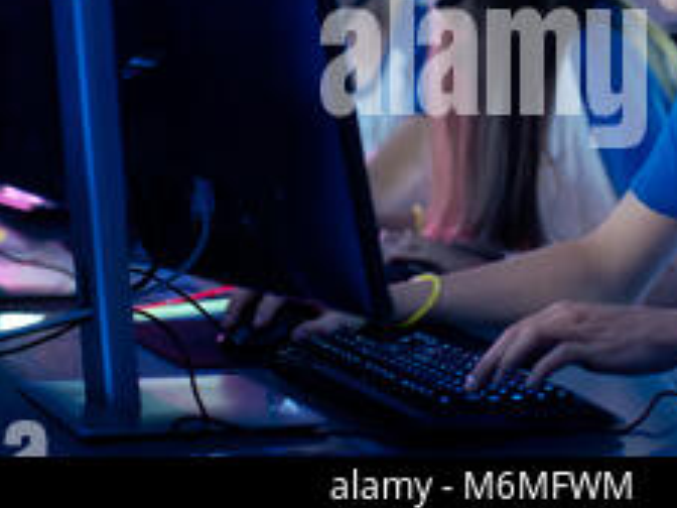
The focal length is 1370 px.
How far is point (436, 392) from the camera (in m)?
1.074
